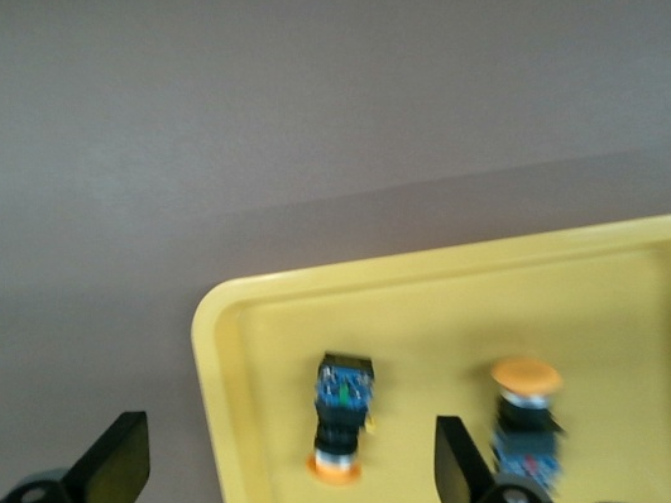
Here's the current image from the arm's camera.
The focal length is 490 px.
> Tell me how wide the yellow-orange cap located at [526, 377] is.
Roughly 4 cm.
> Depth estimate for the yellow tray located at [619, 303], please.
Roughly 31 cm.
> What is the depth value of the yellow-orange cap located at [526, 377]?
Roughly 30 cm.
